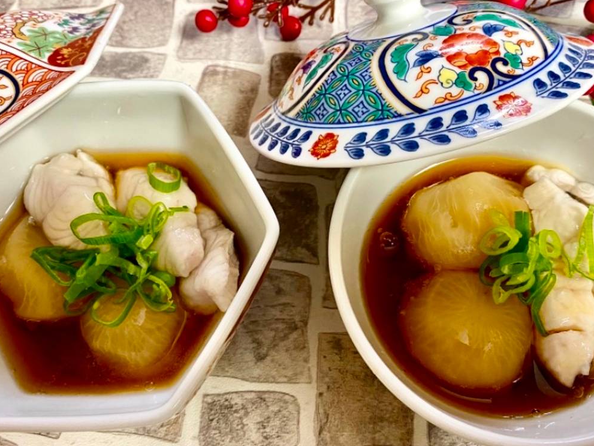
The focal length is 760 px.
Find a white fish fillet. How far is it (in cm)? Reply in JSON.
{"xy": [578, 294], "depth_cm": 26.0}
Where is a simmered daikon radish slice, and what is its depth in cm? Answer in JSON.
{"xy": [466, 332], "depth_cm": 26.1}
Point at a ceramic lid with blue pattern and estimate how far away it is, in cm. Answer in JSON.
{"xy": [421, 83], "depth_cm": 24.4}
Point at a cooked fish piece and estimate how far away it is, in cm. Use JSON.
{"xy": [570, 226], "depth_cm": 27.1}
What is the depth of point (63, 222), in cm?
28.3
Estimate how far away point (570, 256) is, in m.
0.267
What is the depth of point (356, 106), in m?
0.248
